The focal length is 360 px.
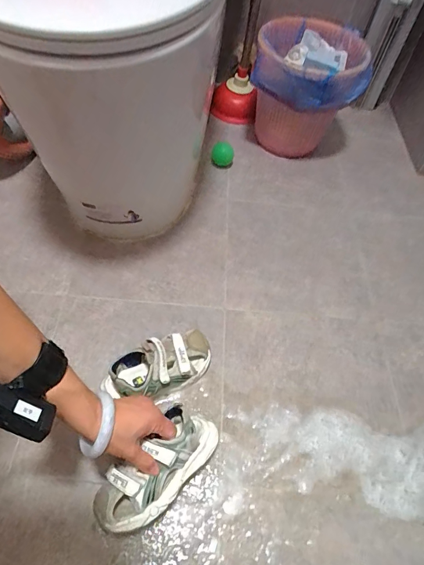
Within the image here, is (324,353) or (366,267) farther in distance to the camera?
(366,267)

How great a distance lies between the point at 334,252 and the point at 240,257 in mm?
208

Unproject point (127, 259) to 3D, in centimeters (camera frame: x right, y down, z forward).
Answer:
(-17.4, -4.7, 74.7)

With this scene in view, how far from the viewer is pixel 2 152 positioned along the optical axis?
75.4cm

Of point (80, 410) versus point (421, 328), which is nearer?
point (80, 410)

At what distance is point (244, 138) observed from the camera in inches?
38.71

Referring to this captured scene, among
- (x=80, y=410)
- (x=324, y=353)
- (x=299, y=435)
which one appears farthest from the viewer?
(x=324, y=353)

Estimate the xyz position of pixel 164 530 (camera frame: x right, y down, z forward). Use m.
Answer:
(-0.064, 0.330, 0.482)

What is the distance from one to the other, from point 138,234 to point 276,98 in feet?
1.49

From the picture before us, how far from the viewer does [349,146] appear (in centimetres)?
99.8

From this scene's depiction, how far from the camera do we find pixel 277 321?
2.252 feet

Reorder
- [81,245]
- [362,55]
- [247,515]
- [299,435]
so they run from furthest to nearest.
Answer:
1. [362,55]
2. [81,245]
3. [299,435]
4. [247,515]

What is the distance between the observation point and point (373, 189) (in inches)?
36.99

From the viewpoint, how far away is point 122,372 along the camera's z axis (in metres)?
0.58

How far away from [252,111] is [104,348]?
0.72 m

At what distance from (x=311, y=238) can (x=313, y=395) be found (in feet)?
1.16

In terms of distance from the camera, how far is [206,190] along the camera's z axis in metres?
0.87

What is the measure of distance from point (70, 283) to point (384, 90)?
1.26 metres

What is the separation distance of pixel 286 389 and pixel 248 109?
0.74 metres

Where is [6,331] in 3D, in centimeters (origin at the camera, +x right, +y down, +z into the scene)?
(-19.9, 4.8, 35.2)

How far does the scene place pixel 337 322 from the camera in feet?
2.29

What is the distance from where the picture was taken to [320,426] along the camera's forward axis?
0.58 metres
